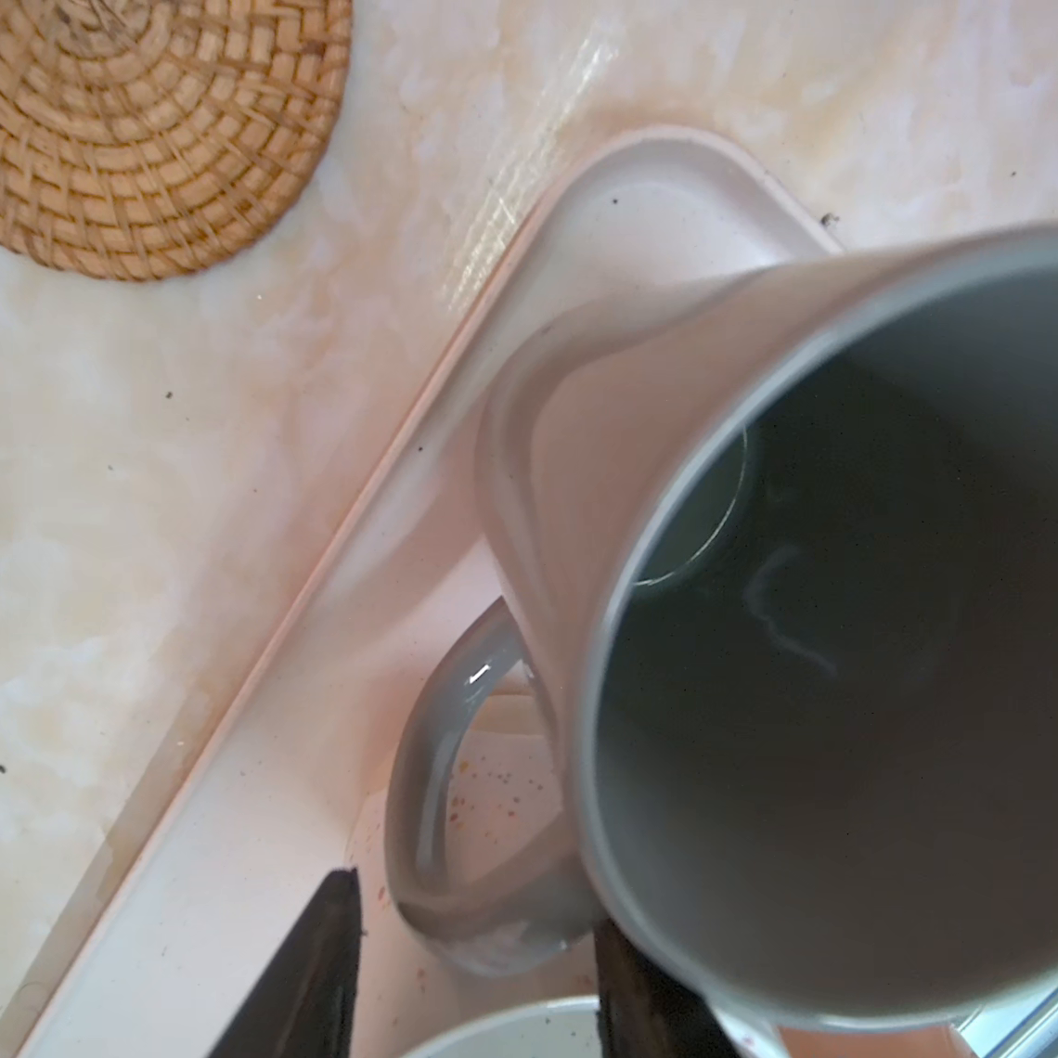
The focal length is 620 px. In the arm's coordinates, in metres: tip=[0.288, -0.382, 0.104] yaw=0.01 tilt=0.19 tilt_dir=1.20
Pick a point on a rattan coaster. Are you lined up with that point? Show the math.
Rattan coaster: at (120, 131)
Spot straight below the gripper: (445, 640)
Error right in the image ≈ -0.069 m
Error up in the image ≈ 0.117 m
Image right, in the arm's axes = (cos(yaw), sin(yaw)) = (cos(0.01), sin(0.01)) = (1.000, 0.010)
Image up, in the arm's axes = (-sin(yaw), cos(yaw)) = (-0.010, 1.000)
Move = error right * image right + error up * image up = -0.069 * (1.000, 0.010) + 0.117 * (-0.010, 1.000) = (-0.070, 0.116) m
Goal = tip + move = (0.288, -0.382) + (-0.070, 0.116) = (0.218, -0.266) m
Distance to move = sqrt((-0.070)^2 + 0.116^2) = 0.135 m
Lined up (within 0.02 m)? 0.135 >= 0.02, so no
